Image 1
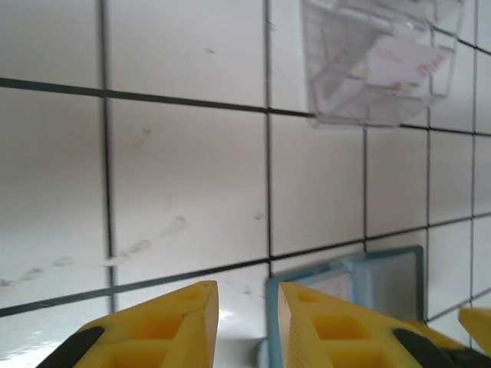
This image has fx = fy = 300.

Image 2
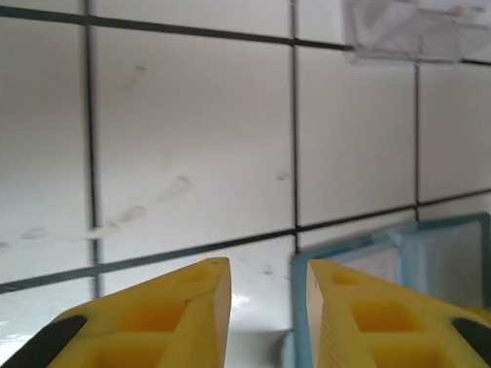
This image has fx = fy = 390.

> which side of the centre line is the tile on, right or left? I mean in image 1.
left
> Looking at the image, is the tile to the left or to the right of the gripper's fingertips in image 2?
left
